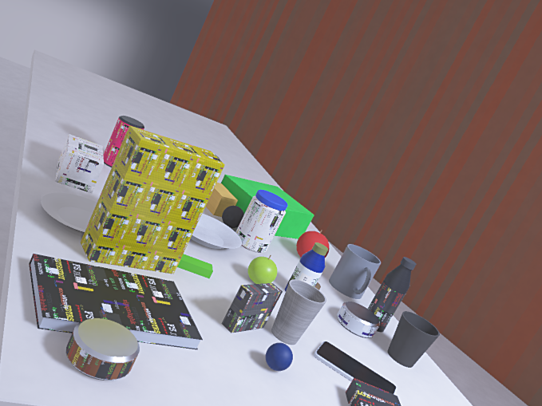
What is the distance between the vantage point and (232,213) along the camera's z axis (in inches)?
55.16

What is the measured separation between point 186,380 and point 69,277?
23.1cm

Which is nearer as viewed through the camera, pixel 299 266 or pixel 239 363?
pixel 239 363

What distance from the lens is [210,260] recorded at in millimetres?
1194

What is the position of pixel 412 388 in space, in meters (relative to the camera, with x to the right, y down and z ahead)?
(0.258, 0.338, 1.083)

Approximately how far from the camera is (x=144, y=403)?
0.712 metres

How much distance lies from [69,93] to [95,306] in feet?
4.160

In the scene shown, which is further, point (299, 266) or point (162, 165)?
point (299, 266)

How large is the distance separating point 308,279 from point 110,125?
90.0cm

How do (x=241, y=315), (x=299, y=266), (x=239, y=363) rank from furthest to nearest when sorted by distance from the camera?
1. (x=299, y=266)
2. (x=241, y=315)
3. (x=239, y=363)

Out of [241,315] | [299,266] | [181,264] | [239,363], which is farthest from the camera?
[299,266]

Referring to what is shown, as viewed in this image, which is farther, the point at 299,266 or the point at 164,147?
the point at 299,266

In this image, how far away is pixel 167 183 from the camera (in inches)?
38.08

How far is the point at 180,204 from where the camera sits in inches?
39.34

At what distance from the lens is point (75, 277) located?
0.861m

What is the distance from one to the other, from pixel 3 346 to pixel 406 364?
2.467 ft

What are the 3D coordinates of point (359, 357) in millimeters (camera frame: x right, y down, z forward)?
(164, 287, 1098)

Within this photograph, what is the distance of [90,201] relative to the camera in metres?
1.153

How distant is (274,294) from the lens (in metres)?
0.997

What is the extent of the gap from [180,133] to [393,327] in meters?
1.126

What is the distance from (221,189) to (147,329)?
2.313ft

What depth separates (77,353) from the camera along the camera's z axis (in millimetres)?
705

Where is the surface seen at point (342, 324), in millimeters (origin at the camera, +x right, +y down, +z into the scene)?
(145, 244, 1192)
